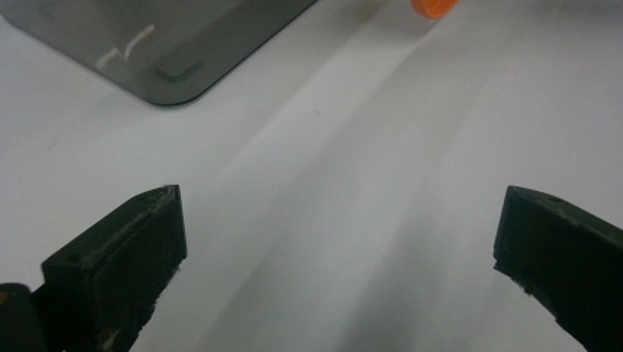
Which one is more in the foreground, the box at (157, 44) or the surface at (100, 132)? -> The surface at (100, 132)
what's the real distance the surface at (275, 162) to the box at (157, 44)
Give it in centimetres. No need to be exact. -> 12 cm
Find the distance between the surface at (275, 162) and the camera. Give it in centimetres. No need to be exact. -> 16 cm
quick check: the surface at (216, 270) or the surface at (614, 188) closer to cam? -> The surface at (216, 270)
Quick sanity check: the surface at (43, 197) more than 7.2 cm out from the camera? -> Yes
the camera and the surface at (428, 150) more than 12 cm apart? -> Yes
